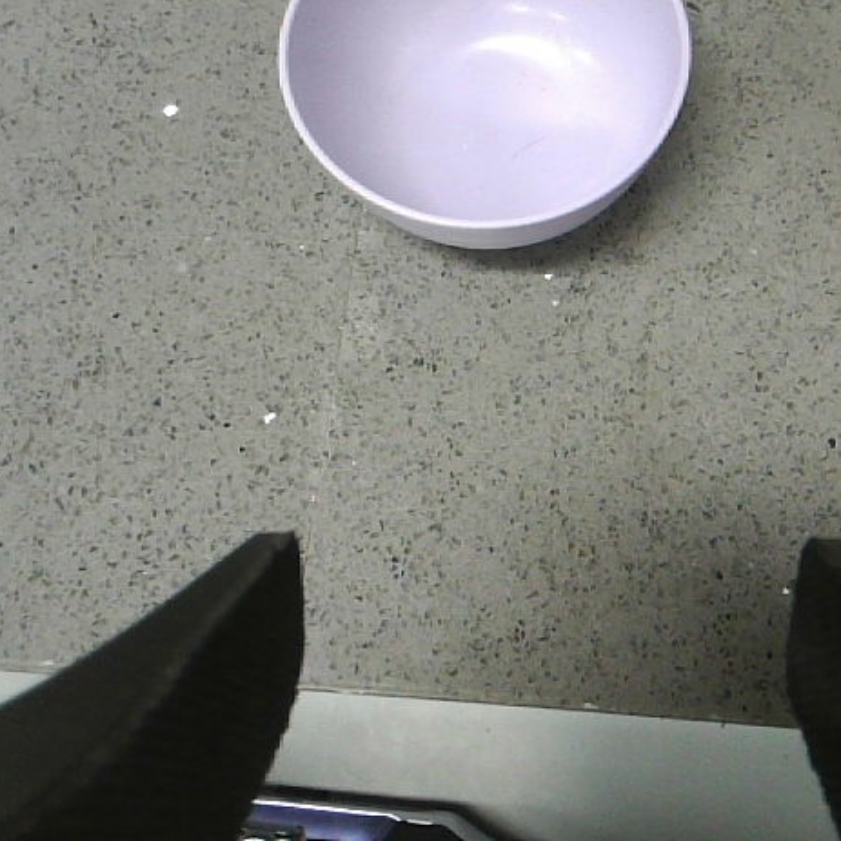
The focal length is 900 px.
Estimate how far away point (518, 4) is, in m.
0.339
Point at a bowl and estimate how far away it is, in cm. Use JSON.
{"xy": [489, 104], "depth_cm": 34.3}
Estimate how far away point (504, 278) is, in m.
0.328
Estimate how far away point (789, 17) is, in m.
0.367
